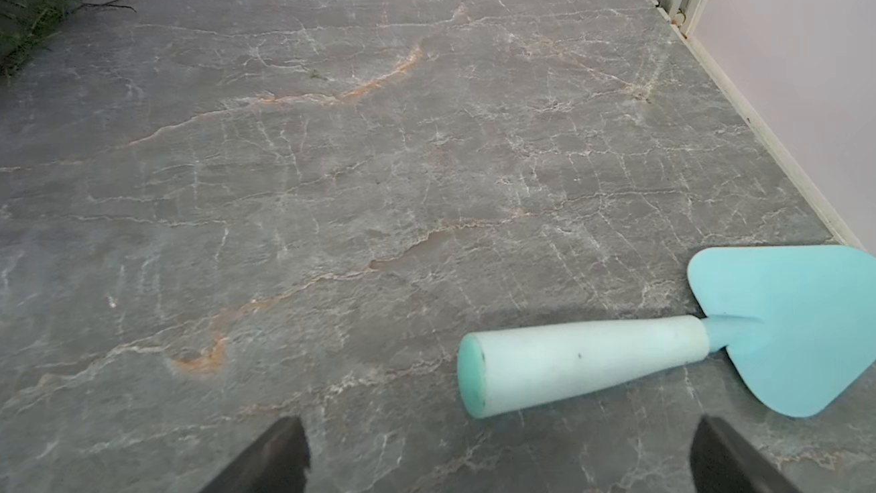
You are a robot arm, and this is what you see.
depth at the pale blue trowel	8.0 in
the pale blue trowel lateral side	right
